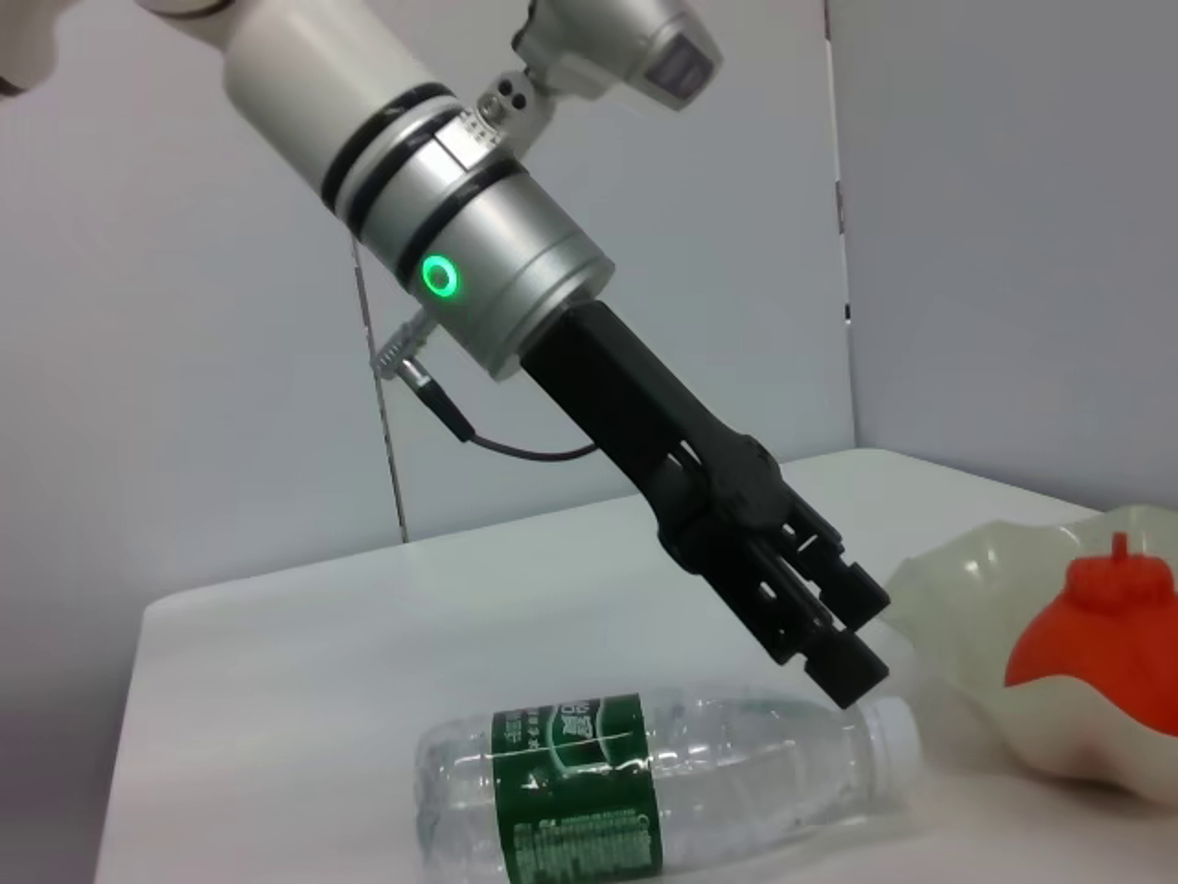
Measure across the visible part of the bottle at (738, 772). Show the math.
Real size ≈ 18.7 cm
Endpoints: (419, 814), (919, 749)
Size in pixels = sqrt((919 - 419)^2 + (814 - 749)^2) = 504 px
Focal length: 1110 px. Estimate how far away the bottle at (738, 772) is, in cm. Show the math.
Depth = focal length * real size / size in pixels = 1110 * 18.7 / 504 = 41.2 cm
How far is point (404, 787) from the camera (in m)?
0.483
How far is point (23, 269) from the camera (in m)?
0.755
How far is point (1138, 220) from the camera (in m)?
0.676
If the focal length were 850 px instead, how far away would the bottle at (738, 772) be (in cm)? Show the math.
Depth = focal length * real size / size in pixels = 850 * 18.7 / 504 = 31.5 cm
